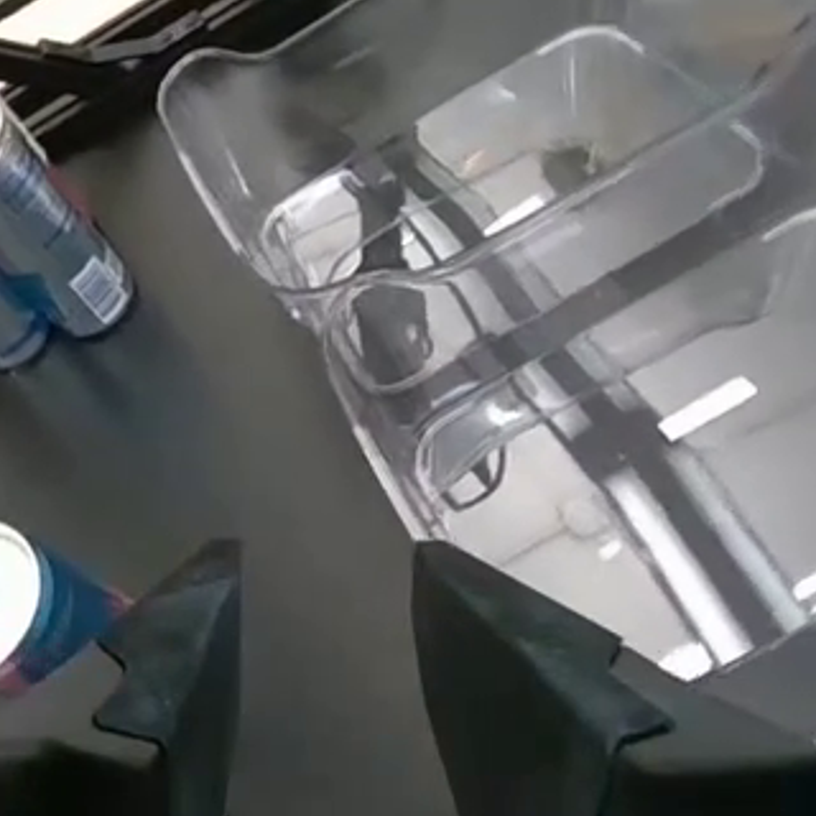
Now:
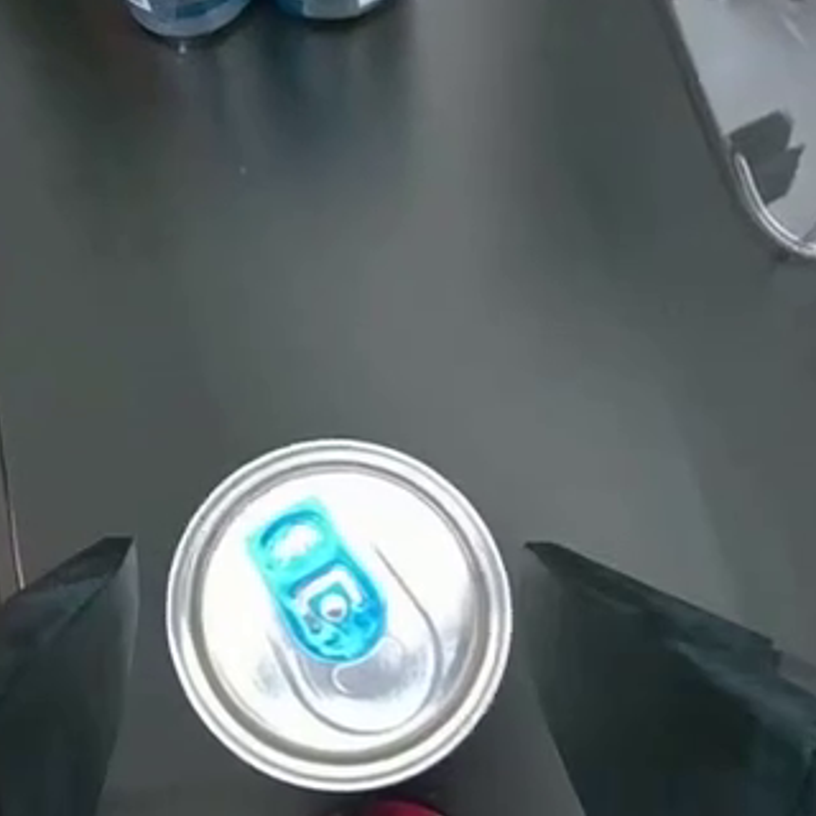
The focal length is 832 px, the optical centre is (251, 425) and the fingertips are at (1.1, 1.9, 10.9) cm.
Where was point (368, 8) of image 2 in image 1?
[111, 324]
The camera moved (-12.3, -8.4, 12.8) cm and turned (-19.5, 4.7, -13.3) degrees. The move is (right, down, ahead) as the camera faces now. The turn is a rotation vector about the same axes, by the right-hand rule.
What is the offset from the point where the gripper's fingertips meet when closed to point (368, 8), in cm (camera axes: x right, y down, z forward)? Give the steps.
Same point in image 1: (111, 324)
Lens distortion: small
Corrected for the turn = (111, 324) rotated by (19.5, -4.7, 13.3) degrees = (86, -35)
Shift in x = 86 - 368 = -282 px
Pixels from centre = 86 - 251 = -165 px
Depth = (focal length × move right - pixels from centre × move ahead) / shift = (832 × (-12.3) - (-165) × 12.8) / (-282) = (-10233.6 - (-2112)) / (-282) = -8121.6 / (-282) = 28.8 cm
Right of the camera = (x - centre x) × depth / focal length = (368 - 251) × 28.8 / 832 = 4.0 cm
Down from the camera = (y - centre y) × depth / focal length = (8 - 425) × 28.8 / 832 = -14.4 cm
Offset = (right, down, depth) - fingertips = (4.0, -14.4, 28.8) - (1.1, 1.9, 10.9) = (2.9, -16.3, 17.9) cm
Between the fingers? no
